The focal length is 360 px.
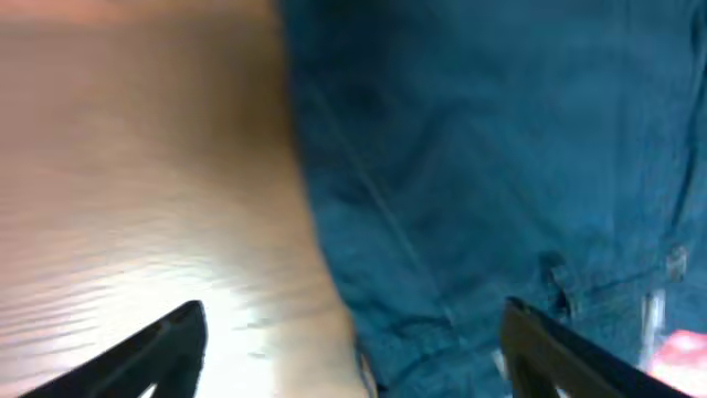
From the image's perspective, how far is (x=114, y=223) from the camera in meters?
0.173

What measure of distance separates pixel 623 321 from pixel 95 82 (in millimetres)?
348

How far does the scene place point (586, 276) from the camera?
23.8cm

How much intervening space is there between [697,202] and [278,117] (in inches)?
11.51

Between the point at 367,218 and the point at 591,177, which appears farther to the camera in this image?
the point at 591,177

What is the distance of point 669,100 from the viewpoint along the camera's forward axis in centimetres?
24.1

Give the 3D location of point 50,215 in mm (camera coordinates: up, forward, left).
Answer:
(-8, 165, 140)

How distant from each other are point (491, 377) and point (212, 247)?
0.181m

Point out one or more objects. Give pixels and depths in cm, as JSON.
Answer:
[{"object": "thicker waistband", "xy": [608, 304], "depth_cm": 24.2}]

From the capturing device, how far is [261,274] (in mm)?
194

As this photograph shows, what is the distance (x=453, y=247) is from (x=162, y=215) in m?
0.162

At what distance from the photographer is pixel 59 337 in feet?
0.555

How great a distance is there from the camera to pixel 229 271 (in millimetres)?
189

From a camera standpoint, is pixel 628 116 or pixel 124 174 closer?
pixel 124 174

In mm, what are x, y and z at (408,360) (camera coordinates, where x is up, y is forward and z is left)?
(-96, 211, -34)

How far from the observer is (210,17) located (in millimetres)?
179

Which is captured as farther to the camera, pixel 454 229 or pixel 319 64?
pixel 454 229

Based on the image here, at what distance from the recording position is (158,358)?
72 mm
